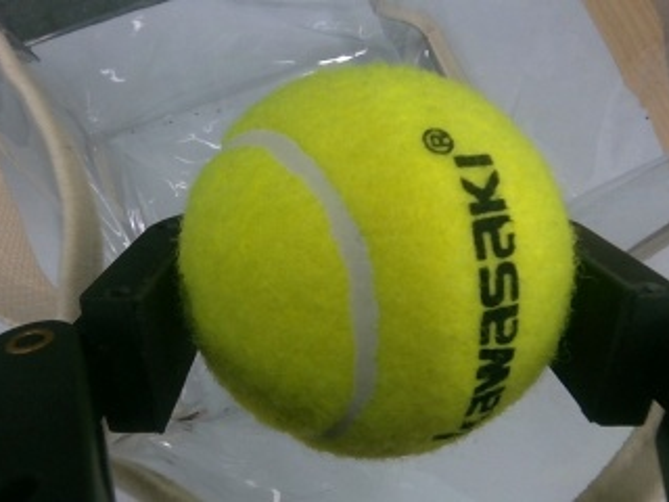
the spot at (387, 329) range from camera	6.2 cm
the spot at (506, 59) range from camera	30.5 cm
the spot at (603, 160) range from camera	29.1 cm
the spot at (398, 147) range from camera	6.3 cm
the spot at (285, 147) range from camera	6.8 cm
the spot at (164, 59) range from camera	31.3 cm
